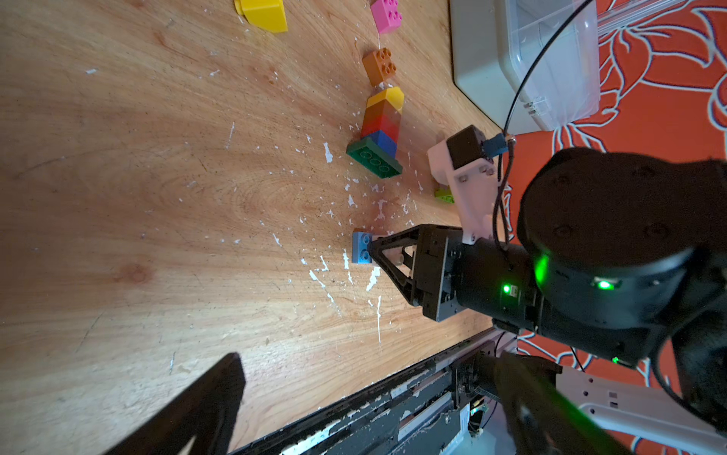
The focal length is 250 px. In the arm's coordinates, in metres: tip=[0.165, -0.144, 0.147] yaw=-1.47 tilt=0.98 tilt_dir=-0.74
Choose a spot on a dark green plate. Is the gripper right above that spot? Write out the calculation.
Dark green plate: pixel (373, 159)
Going straight down, the gripper lands at: (230, 311)
Gap right in the image ≈ 0.132 m
Gap up in the image ≈ 0.135 m
Image right, in the arm's axes = (cos(yaw), sin(yaw)) = (cos(-1.47), sin(-1.47)) = (0.101, -0.995)
Image up, in the arm's axes = (-sin(yaw), cos(yaw)) = (0.995, 0.101)
Move = gap right * image right + gap up * image up = 0.132 * (0.101, -0.995) + 0.135 * (0.995, 0.101) = (0.148, -0.118) m
Goal = tip + move = (0.165, -0.144) + (0.148, -0.118) = (0.313, -0.262) m
Length of the move = sqrt(0.148^2 + (-0.118)^2) = 0.189 m
Lined up (within 0.02 m)? 0.189 >= 0.02, so no
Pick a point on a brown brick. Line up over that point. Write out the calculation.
Brown brick: pixel (379, 65)
Going straight down, the gripper lands at: (230, 311)
Gap right in the image ≈ 0.148 m
Gap up in the image ≈ 0.250 m
Image right, in the arm's axes = (cos(yaw), sin(yaw)) = (cos(-1.47), sin(-1.47)) = (0.101, -0.995)
Image up, in the arm's axes = (-sin(yaw), cos(yaw)) = (0.995, 0.101)
Move = gap right * image right + gap up * image up = 0.148 * (0.101, -0.995) + 0.250 * (0.995, 0.101) = (0.264, -0.122) m
Goal = tip + move = (0.165, -0.144) + (0.264, -0.122) = (0.429, -0.266) m
Length of the move = sqrt(0.264^2 + (-0.122)^2) = 0.291 m
Lined up to begin with (within 0.02 m)? 0.291 >= 0.02, so no
